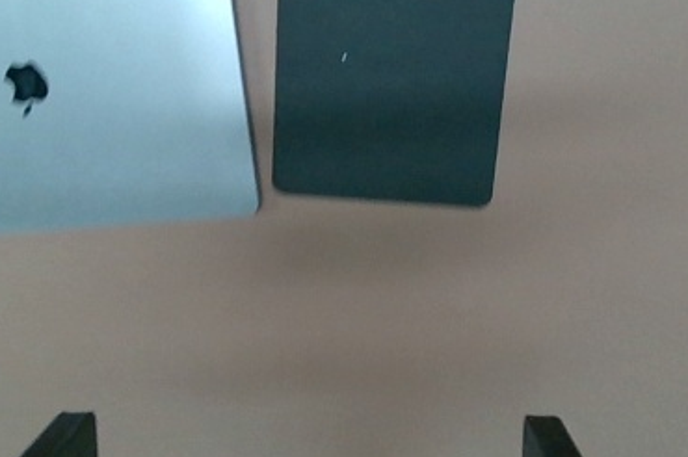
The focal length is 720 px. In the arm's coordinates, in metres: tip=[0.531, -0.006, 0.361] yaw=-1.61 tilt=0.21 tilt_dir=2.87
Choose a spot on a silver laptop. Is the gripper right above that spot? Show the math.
Silver laptop: at (26, 82)
Going straight down, the gripper lands at: (366, 98)
Offset right in the picture ≈ -0.241 m
Offset up in the picture ≈ 0.017 m
Picture right, in the arm's axes = (cos(yaw), sin(yaw)) = (cos(-1.61), sin(-1.61)) = (-0.039, -0.999)
Picture up, in the arm's axes = (-sin(yaw), cos(yaw)) = (0.999, -0.039)
Move = offset right × picture right + offset up × picture up = -0.241 × (-0.039, -0.999) + 0.017 × (0.999, -0.039) = (0.026, 0.240) m
Target = tip + move = (0.531, -0.006) + (0.026, 0.240) = (0.557, 0.234) m
Distance to move = √(0.026² + 0.240²) = 0.241 m
Lined up (within 0.02 m)? 0.241 ≥ 0.02, so no
